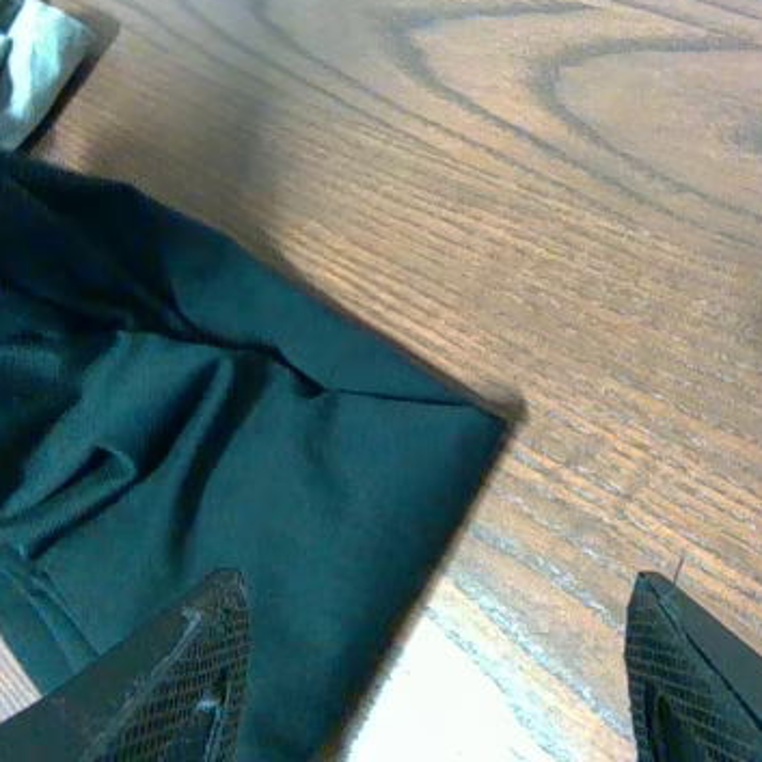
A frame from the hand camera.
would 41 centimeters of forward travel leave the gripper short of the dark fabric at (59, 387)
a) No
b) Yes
a

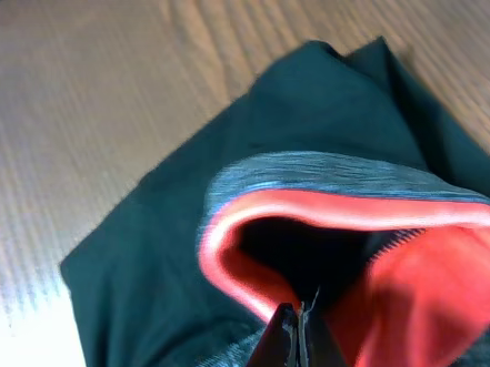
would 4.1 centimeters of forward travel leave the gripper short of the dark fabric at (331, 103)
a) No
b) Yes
b

